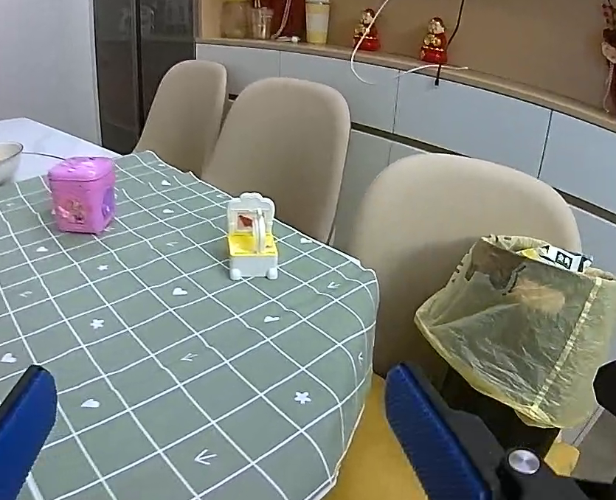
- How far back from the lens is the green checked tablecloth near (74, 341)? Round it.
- Approximately 15 inches.
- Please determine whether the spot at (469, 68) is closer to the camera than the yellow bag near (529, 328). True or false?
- False.
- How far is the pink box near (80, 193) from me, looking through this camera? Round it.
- Approximately 21 inches.
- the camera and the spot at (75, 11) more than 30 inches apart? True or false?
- True.
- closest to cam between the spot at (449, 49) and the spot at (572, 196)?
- The spot at (572, 196).
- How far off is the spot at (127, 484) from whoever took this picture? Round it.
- Approximately 11 inches.
